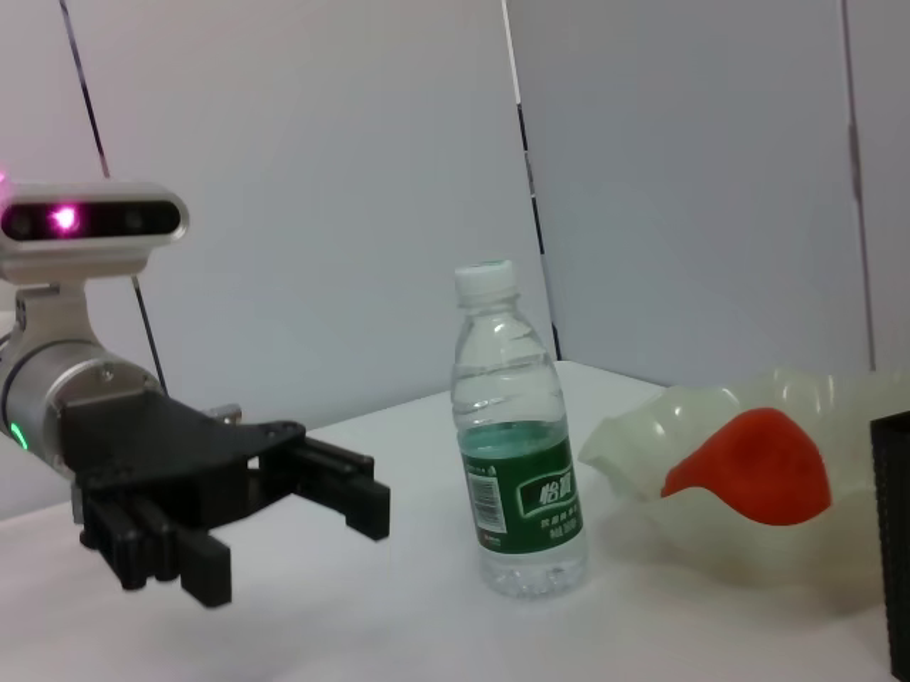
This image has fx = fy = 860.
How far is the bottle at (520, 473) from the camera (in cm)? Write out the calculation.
Actual span ≈ 17.8 cm
Edges: (481, 265), (543, 596)
Span in the image = sqrt((543 - 481)^2 + (596 - 265)^2) = 337 px
Depth = focal length * actual span / span in the image = 860 * 17.8 / 337 = 45.4 cm
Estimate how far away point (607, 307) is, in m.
0.845
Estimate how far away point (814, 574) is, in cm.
43.1
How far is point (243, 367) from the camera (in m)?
0.840
